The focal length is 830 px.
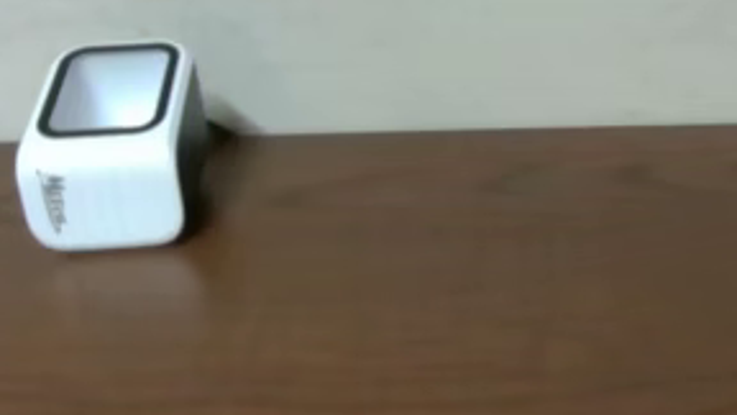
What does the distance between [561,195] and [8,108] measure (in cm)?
39.9

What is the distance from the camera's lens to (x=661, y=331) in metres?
0.379

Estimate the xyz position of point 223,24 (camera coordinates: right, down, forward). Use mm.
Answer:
(-93, -121, 582)

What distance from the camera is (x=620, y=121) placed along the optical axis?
22.64 inches

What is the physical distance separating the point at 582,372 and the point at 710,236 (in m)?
0.146

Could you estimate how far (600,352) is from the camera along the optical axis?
1.217 feet

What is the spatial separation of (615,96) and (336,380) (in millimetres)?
308

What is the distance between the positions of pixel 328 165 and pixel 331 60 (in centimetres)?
7.2

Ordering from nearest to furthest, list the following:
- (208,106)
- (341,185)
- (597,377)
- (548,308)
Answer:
(597,377), (548,308), (341,185), (208,106)

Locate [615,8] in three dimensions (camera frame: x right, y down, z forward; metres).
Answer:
(0.163, -0.131, 0.536)

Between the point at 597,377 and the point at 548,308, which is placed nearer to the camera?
the point at 597,377

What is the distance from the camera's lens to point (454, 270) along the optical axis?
44.6 centimetres

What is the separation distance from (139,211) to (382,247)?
0.133 meters

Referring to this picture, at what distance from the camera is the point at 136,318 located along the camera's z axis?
1.423 ft

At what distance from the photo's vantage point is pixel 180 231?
0.507m

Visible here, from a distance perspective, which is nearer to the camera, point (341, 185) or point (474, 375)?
point (474, 375)

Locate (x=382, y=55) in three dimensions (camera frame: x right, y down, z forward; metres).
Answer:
(0.012, -0.103, 0.575)

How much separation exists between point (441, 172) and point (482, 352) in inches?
7.54

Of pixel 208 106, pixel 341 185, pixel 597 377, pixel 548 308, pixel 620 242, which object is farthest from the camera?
pixel 208 106

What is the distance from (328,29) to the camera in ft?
1.875

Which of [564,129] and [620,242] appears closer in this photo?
[620,242]

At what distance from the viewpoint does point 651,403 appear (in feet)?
1.107

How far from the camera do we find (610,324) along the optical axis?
388 millimetres
